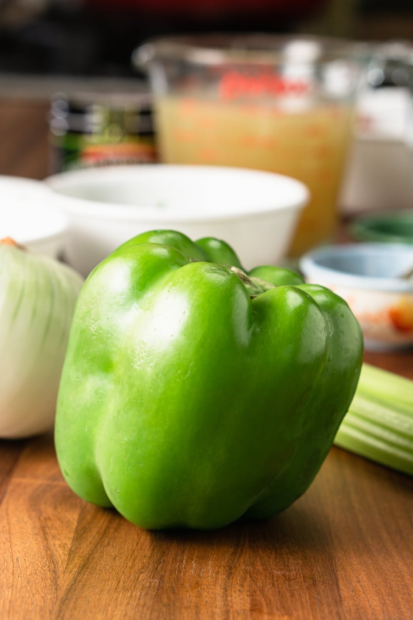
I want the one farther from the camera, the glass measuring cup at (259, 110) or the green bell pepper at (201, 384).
The glass measuring cup lies farther out.
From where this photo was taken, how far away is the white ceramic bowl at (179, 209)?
Roughly 62.4 cm.
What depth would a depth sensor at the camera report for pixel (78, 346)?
Roughly 44.8 cm from the viewpoint.
